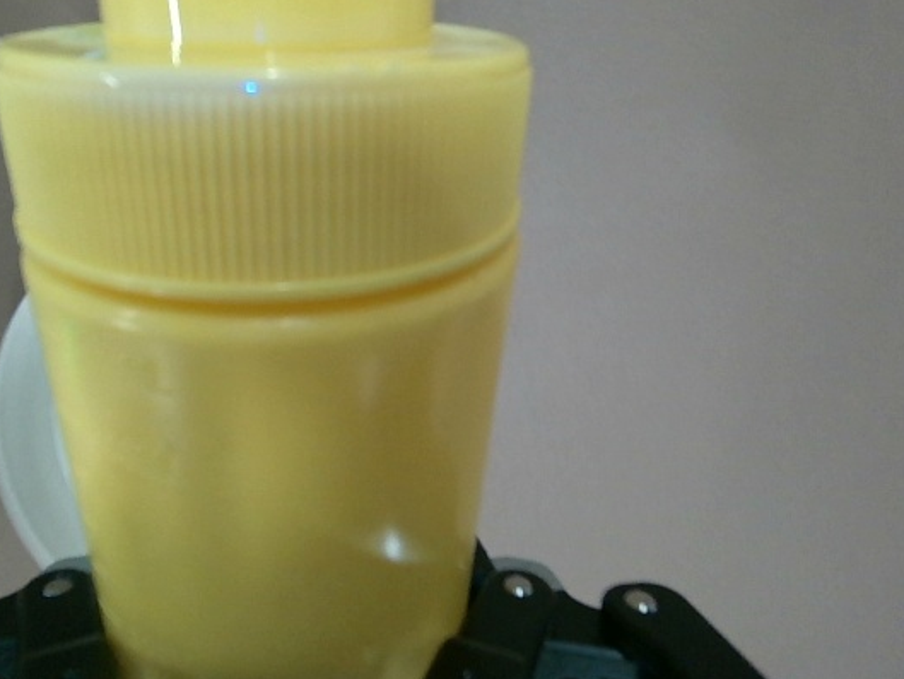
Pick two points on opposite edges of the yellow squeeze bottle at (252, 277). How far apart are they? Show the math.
True size ≈ 6.6 cm
Endpoints: (26, 277), (511, 277)
Size in pixels = 511 - 26 = 485 px
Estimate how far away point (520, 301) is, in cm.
29.0
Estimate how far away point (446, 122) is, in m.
0.07
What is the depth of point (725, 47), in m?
0.27
